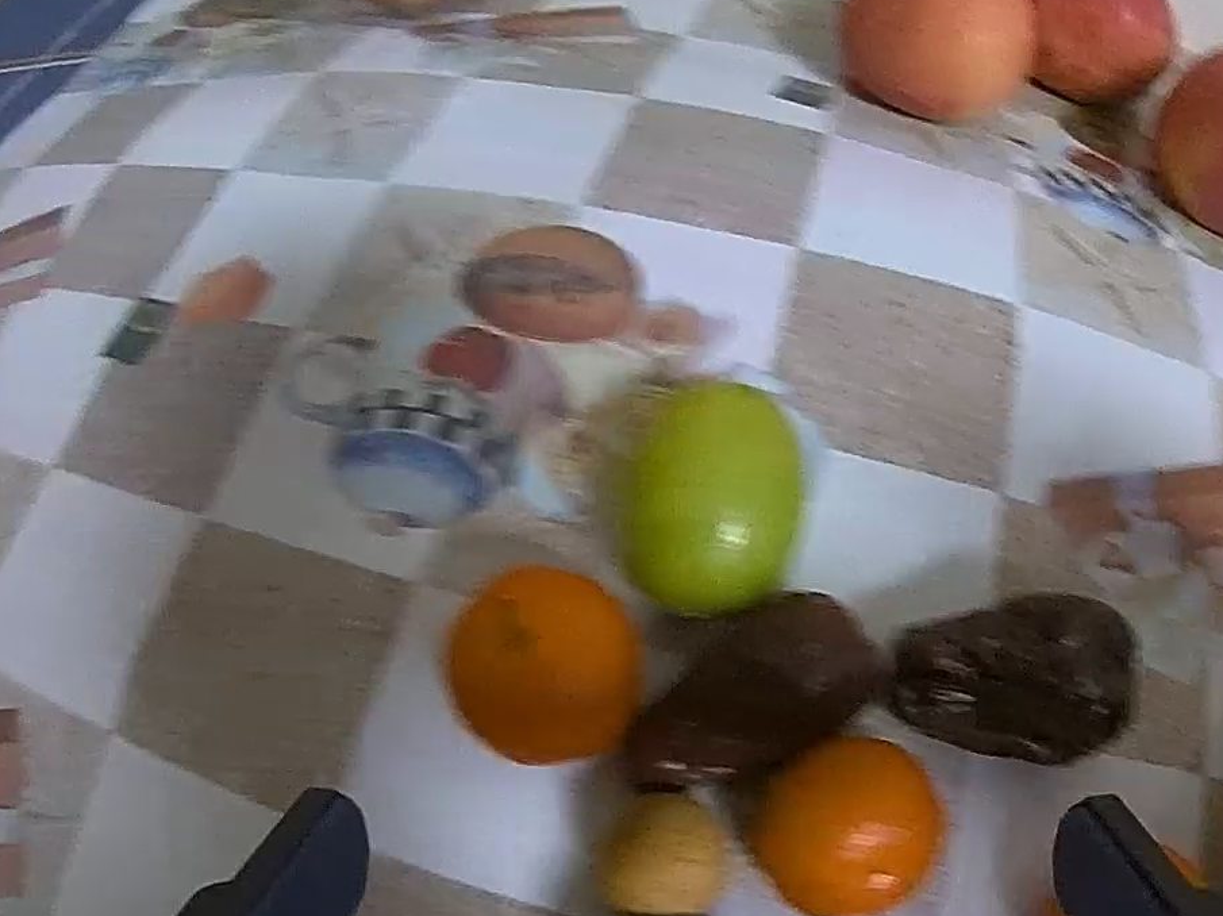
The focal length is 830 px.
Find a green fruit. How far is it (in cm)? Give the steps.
Position in the image: (715, 470)
Endpoints: (706, 613), (718, 381)
Apparent span = √((718 - 706)² + (613 - 381)²) = 232 px
Real span ≈ 4.8 cm
Depth = focal length · real span / apparent span = 830 · 4.8 / 232 = 17.2 cm
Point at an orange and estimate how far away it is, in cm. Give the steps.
Position in the image: (850, 830)
Endpoints: (771, 882), (928, 777)
Apparent span = √((928 - 771)² + (882 - 777)²) = 189 px
Real span ≈ 3.5 cm
Depth = focal length · real span / apparent span = 830 · 3.5 / 189 = 15.4 cm
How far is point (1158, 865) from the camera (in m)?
0.085
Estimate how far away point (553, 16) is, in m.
0.290
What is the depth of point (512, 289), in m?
0.221
